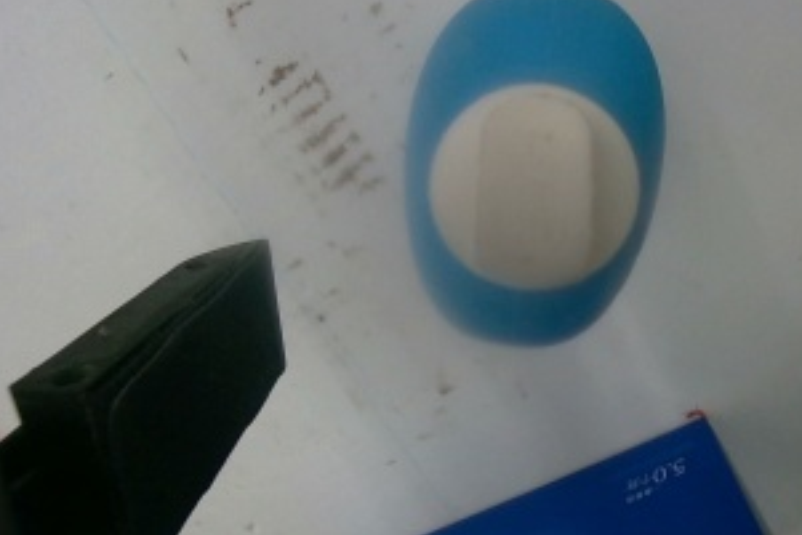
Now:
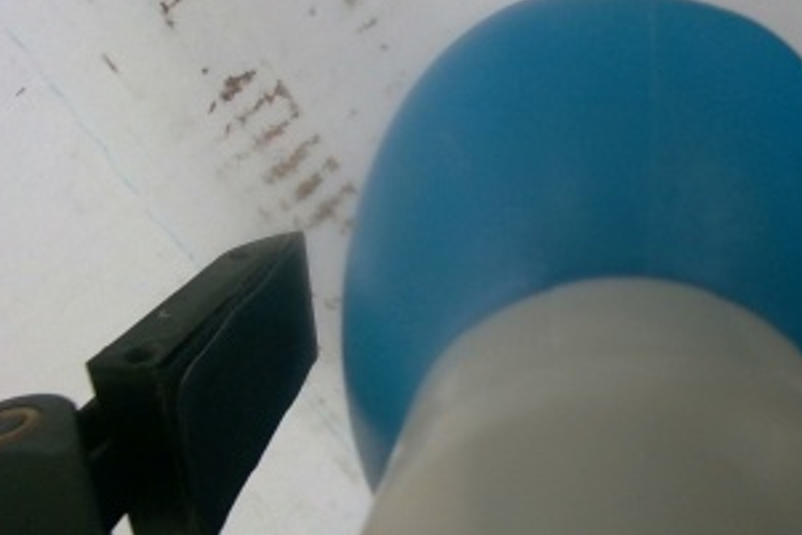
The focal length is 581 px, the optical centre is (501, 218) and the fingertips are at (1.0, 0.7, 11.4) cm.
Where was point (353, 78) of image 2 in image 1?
[374, 69]
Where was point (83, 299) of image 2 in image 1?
[143, 247]
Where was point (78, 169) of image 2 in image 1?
[150, 139]
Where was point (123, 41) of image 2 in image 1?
[195, 37]
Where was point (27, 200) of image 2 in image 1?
[105, 164]
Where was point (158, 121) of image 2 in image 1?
[217, 100]
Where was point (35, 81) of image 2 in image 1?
[122, 67]
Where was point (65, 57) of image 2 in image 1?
[147, 49]
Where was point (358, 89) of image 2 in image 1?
[378, 78]
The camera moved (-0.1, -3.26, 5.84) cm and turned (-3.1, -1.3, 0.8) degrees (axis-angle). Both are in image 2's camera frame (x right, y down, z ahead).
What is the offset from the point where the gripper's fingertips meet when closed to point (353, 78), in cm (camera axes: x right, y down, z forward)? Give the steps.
Match in image 1: (374, 69)
Lens distortion: small
Corrected for the turn = (374, 69) rotated by (3.1, 1.3, -0.8) degrees = (384, 38)
Disparity in y = 38 - 78 = -40 px
Pixels from centre = 38 - 218 = -180 px
Depth = (focal length · move down - pixels from centre · move ahead) / disparity = (581 · (-3.26) - (-180) · 5.84) / (-40) = (-1894.06 - (-1051.2)) / (-40) = -842.86 / (-40) = 21.1 cm
Right of the camera = (x - centre x) · depth / focal length = (353 - 501) · 21.1 / 581 = -5.4 cm
Down from the camera = (y - centre y) · depth / focal length = (78 - 218) · 21.1 / 581 = -5.1 cm
Offset = (right, down, depth) - fingertips = (-5.4, -5.1, 21.1) - (1.0, 0.7, 11.4) = (-6.4, -5.8, 9.7) cm
Between the fingers? no
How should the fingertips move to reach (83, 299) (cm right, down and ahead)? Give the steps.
Match in image 1: (143, 247)
Lens distortion: small
Corrected for the turn = (143, 247) rotated by (3.1, 1.3, -0.8) degrees = (162, 220)
Disparity in x = 162 - 83 = 79 px
Pixels from centre = 162 - 501 = -339 px
Depth = (focal length · move right - pixels from centre · move ahead) / disparity = (581 · (-0.1) - (-339) · 5.84) / 79 = (-58.1 - (-1979.76)) / 79 = 1921.66 / 79 = 24.3 cm
Right of the camera ≈ -17.7 cm
Down from the camera ≈ 3.4 cm
Offset = (right, down, depth) - fingertips = (-17.7, 3.4, 24.3) - (1.0, 0.7, 11.4) = (-18.7, 2.7, 12.9) cm
Between the fingers? no
